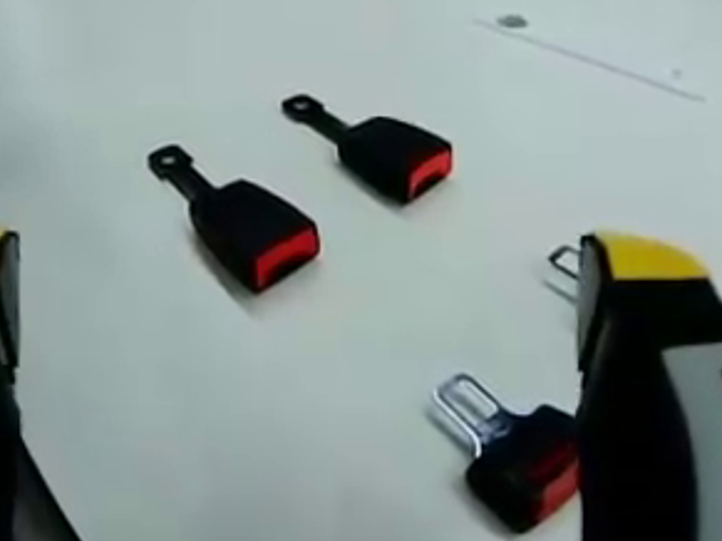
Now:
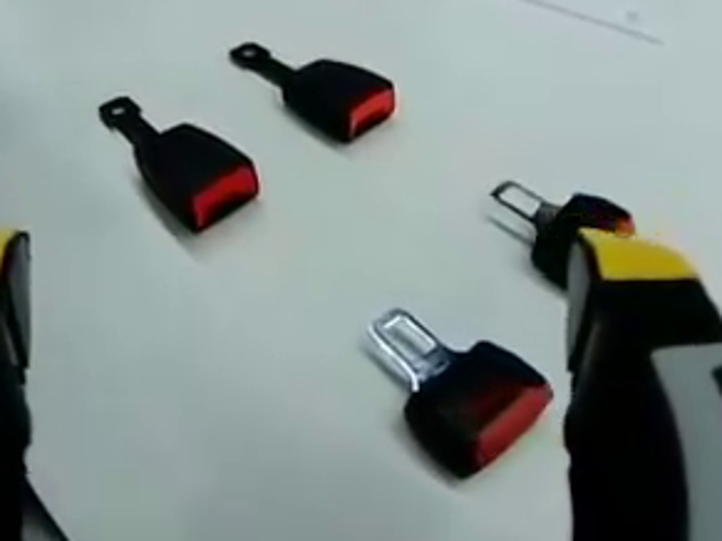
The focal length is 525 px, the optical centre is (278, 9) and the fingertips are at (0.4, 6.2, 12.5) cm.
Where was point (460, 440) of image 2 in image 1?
[522, 499]
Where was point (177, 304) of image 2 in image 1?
[233, 362]
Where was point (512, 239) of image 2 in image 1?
[567, 303]
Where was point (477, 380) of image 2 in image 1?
[541, 446]
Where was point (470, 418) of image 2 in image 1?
[534, 479]
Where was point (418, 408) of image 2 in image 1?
[480, 470]
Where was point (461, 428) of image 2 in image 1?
[524, 488]
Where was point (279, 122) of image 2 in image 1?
[335, 180]
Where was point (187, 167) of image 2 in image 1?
[247, 226]
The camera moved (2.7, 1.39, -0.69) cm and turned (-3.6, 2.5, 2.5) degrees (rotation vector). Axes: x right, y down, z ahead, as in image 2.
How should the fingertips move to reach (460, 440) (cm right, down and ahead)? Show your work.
Same point in image 1: (522, 499)
Lens distortion: too large to triangulate
Depth by eye ≈ 13.6 cm
Right of the camera ≈ 6.7 cm
Down from the camera ≈ 15.9 cm
From the fingertips = (right, down, depth) − fingertips = (6.7, 15.9, 13.6) − (0.4, 6.2, 12.5) = (6.3, 9.7, 1.1) cm
Would closing now pinch that exact spot? no
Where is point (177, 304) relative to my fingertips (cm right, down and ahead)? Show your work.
Same point in image 1: (233, 362)
Lens distortion: too large to triangulate
Depth by eye ≈ 23.1 cm
Right of the camera ≈ -5.1 cm
Down from the camera ≈ 14.8 cm
From the fingertips = (right, down, depth) − fingertips = (-5.1, 14.8, 23.1) − (0.4, 6.2, 12.5) = (-5.5, 8.6, 10.6) cm
Would closing now pinch that exact spot? no
